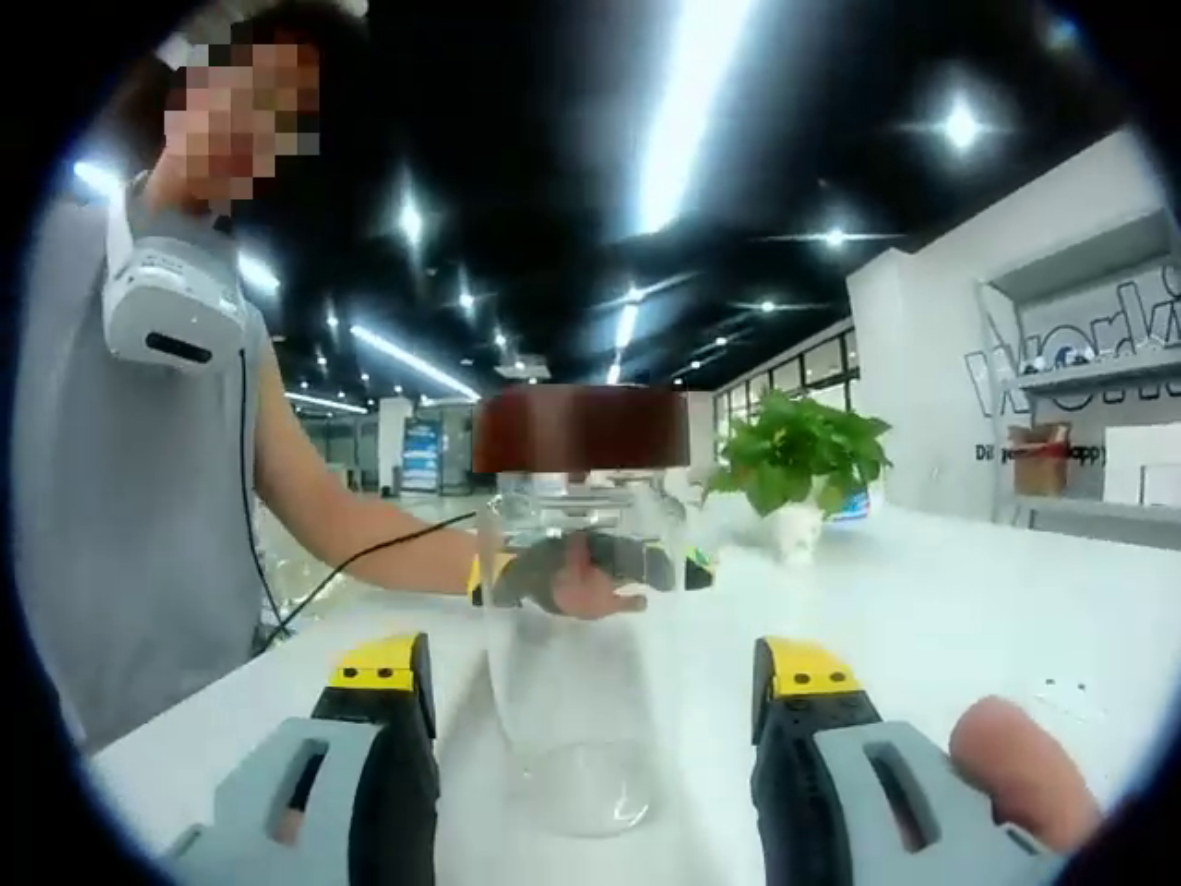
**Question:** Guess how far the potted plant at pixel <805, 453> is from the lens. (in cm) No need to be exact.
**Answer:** 59

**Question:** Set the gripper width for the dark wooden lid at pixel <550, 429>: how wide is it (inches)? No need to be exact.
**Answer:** 1

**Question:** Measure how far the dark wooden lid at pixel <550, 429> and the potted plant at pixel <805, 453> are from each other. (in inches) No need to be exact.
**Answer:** 23

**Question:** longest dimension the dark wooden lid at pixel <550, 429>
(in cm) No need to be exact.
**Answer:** 7

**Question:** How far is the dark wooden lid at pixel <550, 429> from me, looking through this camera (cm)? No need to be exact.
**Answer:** 11

